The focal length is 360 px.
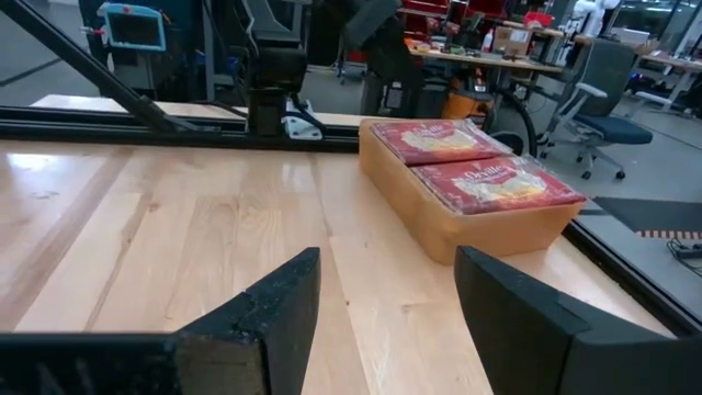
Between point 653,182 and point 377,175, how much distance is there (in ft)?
11.598

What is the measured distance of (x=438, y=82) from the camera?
289.2 cm

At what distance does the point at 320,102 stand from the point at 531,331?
337.3 cm

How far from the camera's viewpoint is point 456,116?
2.978 meters

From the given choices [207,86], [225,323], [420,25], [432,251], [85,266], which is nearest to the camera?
[225,323]

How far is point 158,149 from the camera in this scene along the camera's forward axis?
477 mm

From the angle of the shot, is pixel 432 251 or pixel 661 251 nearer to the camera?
pixel 432 251

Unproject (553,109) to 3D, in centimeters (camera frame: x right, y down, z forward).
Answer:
(202.6, -90.8, 354.4)

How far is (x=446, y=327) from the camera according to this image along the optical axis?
293mm

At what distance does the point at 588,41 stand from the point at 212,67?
2.908 metres

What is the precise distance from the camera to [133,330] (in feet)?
0.811

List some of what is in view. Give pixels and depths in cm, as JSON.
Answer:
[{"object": "bin", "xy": [482, 224], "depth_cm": 33.8}]

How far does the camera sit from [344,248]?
359 mm

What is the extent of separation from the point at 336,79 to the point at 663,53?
4425 millimetres

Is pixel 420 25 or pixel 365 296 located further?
pixel 420 25

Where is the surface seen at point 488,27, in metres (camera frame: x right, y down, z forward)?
(1.319, -1.662, 3.407)

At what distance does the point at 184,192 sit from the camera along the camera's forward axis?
40.1 centimetres

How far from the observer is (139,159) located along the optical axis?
447 mm
